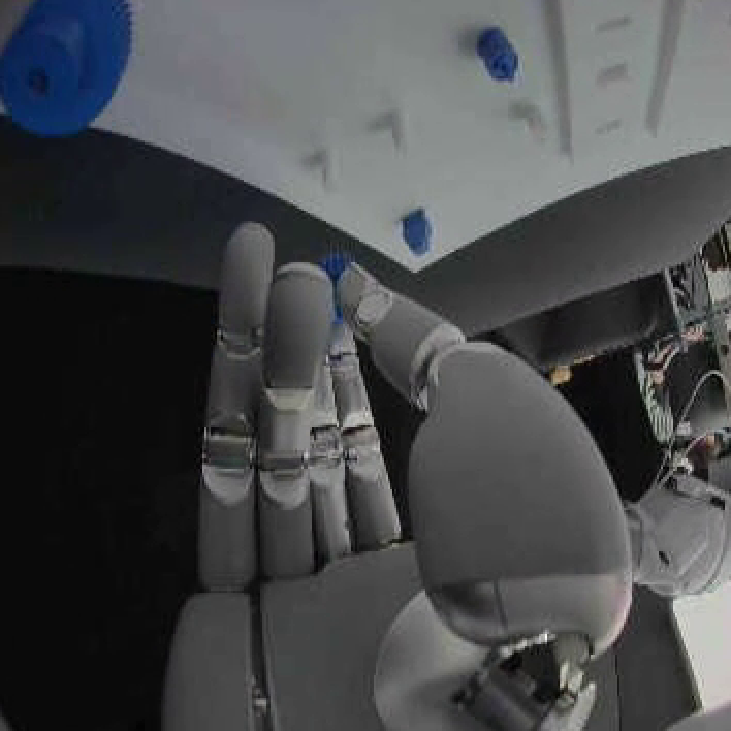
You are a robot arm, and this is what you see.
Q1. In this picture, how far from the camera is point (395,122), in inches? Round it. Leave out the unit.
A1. 5

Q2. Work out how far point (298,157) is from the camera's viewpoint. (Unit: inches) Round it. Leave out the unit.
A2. 5

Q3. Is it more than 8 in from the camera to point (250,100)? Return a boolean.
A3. false

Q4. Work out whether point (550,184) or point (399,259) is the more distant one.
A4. point (399,259)

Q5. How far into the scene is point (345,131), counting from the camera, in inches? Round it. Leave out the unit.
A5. 5

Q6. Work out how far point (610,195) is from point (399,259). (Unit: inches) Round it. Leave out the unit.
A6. 8

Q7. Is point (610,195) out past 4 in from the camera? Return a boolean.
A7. true

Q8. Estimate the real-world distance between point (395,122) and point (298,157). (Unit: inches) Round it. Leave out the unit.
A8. 2

